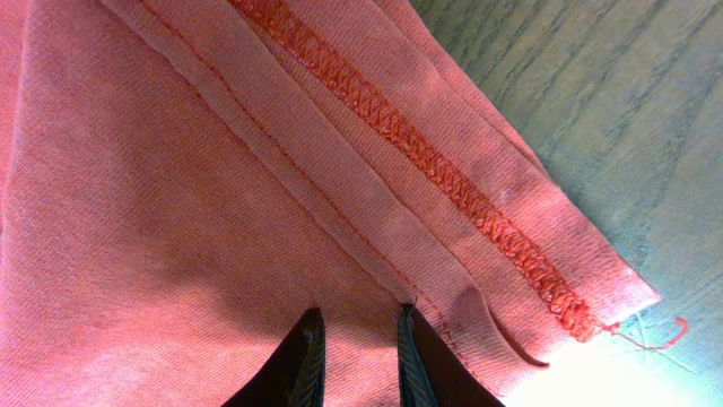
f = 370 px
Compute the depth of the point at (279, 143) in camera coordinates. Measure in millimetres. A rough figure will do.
The estimated depth of the point at (279, 143) from the camera is 89mm.
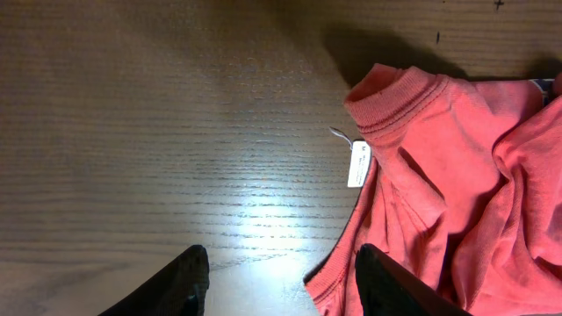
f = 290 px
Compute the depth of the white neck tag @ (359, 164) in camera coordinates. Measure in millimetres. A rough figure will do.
The estimated depth of the white neck tag @ (359, 164) from the camera is 185mm.
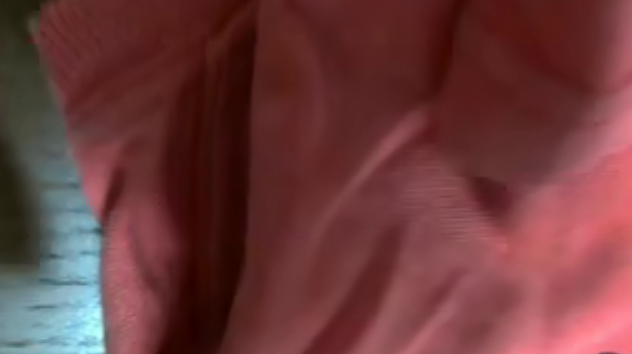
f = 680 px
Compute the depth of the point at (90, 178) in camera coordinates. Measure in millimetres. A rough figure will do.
The estimated depth of the point at (90, 178) from the camera is 102mm.
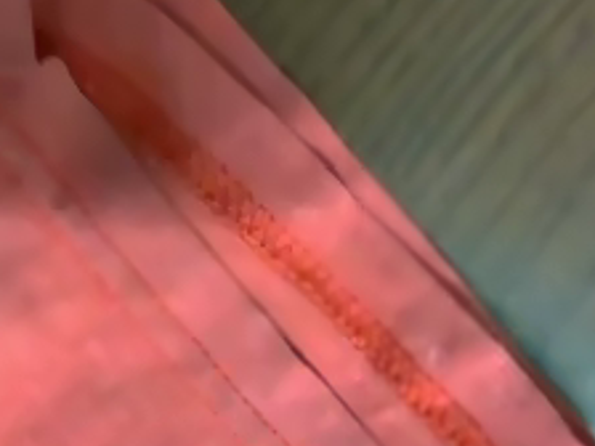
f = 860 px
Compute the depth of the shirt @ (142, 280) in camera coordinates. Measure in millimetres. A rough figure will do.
The estimated depth of the shirt @ (142, 280) from the camera is 151mm.
